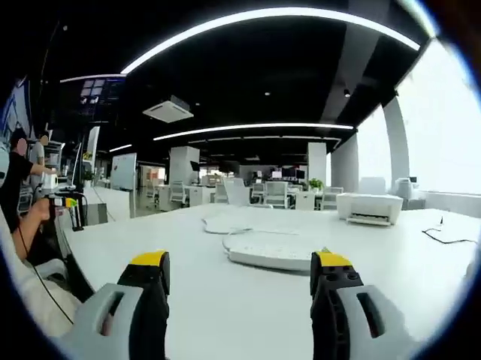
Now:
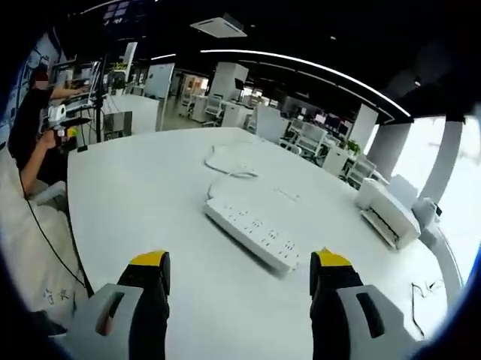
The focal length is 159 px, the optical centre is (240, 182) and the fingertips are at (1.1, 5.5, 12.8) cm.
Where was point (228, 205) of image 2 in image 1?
[248, 246]
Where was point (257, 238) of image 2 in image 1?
[285, 256]
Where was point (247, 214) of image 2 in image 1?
[267, 247]
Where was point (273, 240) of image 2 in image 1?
[297, 253]
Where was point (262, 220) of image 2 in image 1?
[282, 247]
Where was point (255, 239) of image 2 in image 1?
[285, 257]
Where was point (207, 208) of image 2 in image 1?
[233, 254]
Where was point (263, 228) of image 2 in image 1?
[285, 251]
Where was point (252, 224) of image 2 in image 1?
[276, 251]
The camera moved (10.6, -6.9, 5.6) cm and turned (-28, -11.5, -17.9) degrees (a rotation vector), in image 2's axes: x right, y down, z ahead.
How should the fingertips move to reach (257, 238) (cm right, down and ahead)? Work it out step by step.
In image 1: (285, 256)
Lens distortion: too large to triangulate
Depth by eye ≈ 28.7 cm
Right of the camera ≈ 3.3 cm
Down from the camera ≈ 10.6 cm
From the fingertips = (right, down, depth) - fingertips = (3.3, 10.6, 28.7) - (1.1, 5.5, 12.8) = (2.2, 5.1, 15.9) cm
Between the fingers? no
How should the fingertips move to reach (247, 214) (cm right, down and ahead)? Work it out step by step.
In image 1: (267, 247)
Lens distortion: small
Without the rotation = (267, 247) rotated by (28, 11.5, 17.9) degrees = (289, 178)
Parallax in x = 289 - 247 = 42 px
Pixels from centre = 289 - 240 = 49 px
Depth = (focal length * move right - pixels from centre * move ahead) / parallax = (159 * 10.6 - 49 * 5.6) / 42 = (1685.4 - 274.4) / 42 = 1411 / 42 = 33.6 cm
Right of the camera = (x - centre x) * depth / focal length = (247 - 240) * 33.6 / 159 = 1.5 cm
Down from the camera = (y - centre y) * depth / focal length = (214 - 182) * 33.6 / 159 = 6.8 cm
From the fingertips = (right, down, depth) - fingertips = (1.5, 6.8, 33.6) - (1.1, 5.5, 12.8) = (0.4, 1.3, 20.8) cm
Between the fingers? no
